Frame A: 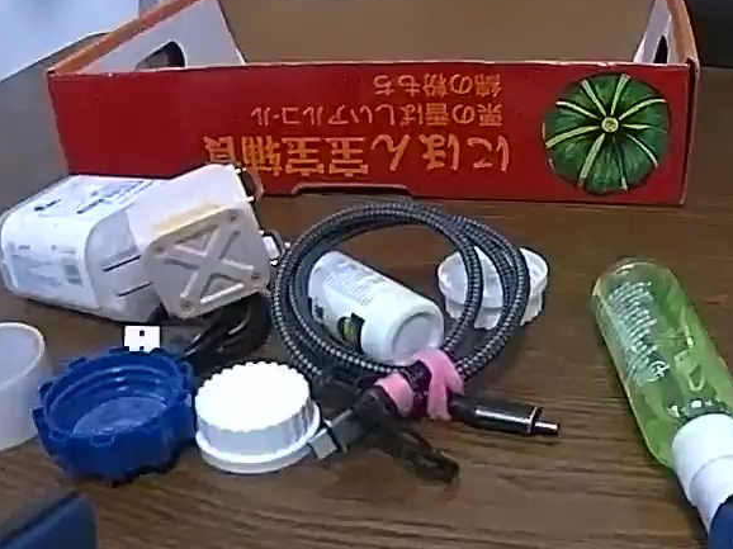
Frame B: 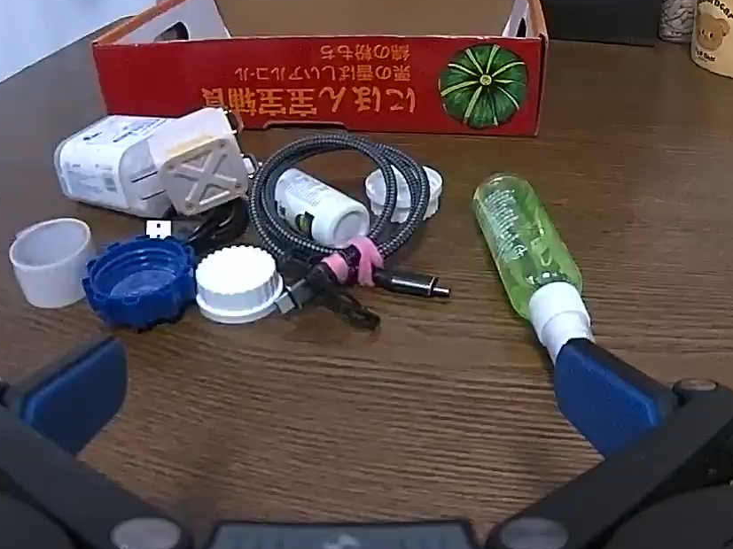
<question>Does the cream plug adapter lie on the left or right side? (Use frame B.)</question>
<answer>left</answer>
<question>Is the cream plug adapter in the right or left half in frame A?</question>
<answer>left</answer>
